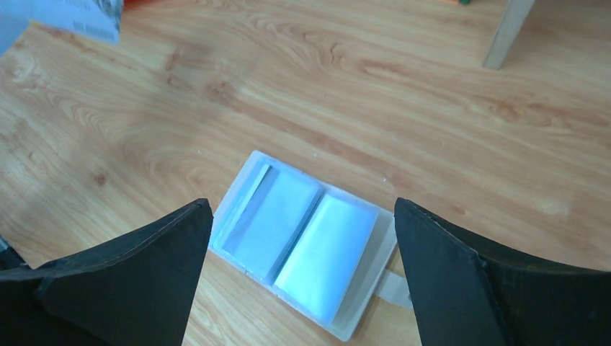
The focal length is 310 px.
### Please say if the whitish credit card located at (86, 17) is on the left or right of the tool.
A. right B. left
B

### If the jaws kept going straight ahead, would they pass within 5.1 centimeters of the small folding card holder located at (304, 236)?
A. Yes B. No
B

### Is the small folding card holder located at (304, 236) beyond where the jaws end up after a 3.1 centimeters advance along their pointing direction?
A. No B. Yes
B

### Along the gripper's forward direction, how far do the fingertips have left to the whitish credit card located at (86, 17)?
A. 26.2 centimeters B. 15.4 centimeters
B

